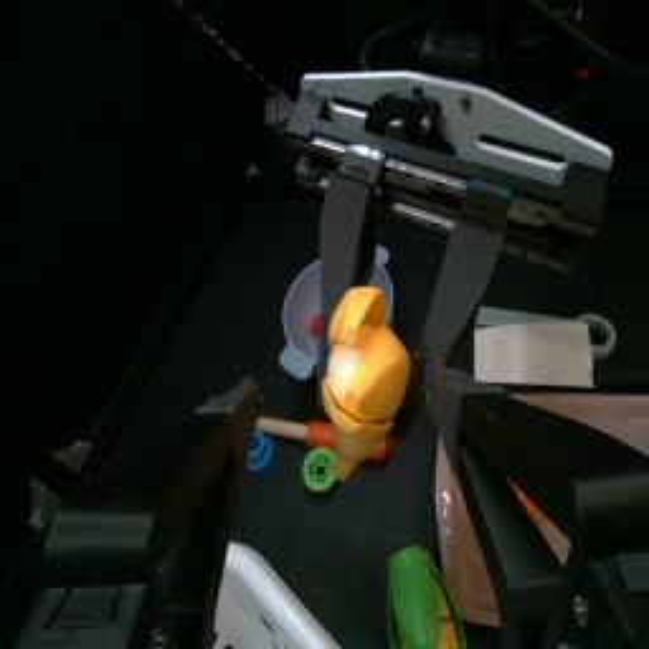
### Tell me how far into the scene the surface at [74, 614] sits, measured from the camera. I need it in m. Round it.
It's about 0.07 m away.

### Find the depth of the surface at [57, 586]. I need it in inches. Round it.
Maybe 3 in.

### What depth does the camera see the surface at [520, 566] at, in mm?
Its depth is about 103 mm.

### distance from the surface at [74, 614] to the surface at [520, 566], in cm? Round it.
Around 10 cm, point to point.

